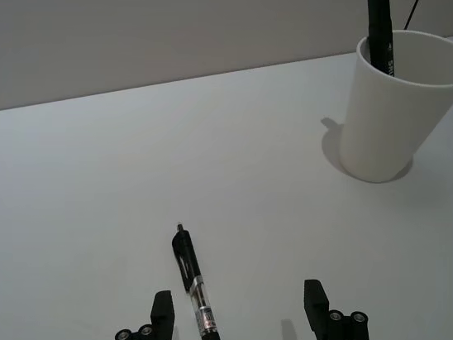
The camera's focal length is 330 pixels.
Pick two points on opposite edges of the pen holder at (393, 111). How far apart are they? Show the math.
True size ≈ 8.5 cm
Opposite edges: (356, 68), (431, 130)
Apparent size = √((431 − 356)² + (130 − 68)²) = 97 px
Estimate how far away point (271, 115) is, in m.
0.401
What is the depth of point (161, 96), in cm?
41.7
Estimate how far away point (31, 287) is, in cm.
25.5
